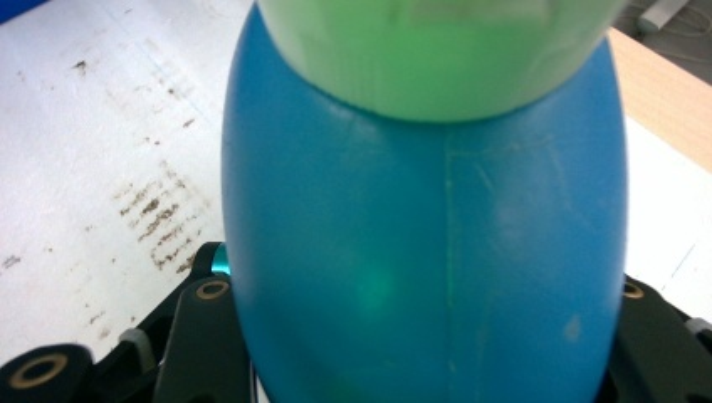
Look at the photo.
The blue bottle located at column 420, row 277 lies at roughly 5.4 cm from the camera.
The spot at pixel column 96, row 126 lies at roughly 24.1 cm from the camera.
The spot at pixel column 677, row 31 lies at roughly 110.6 cm from the camera.
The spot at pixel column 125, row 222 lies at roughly 21.4 cm from the camera.
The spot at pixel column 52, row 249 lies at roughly 20.8 cm from the camera.
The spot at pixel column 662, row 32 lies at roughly 110.4 cm from the camera.
